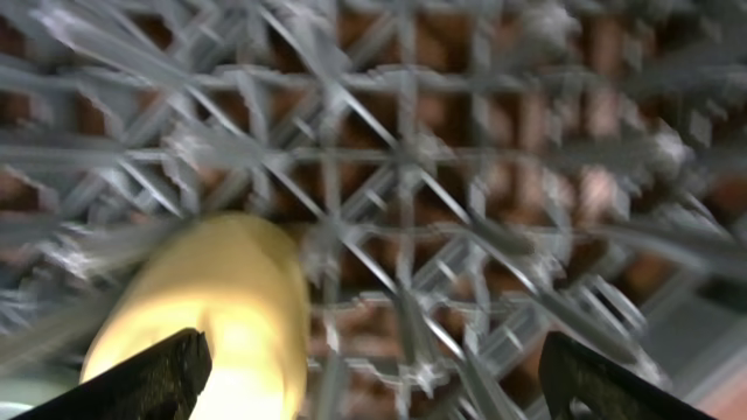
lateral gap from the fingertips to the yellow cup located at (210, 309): Left 0.052 metres
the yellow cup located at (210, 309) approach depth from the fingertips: 0.026 metres
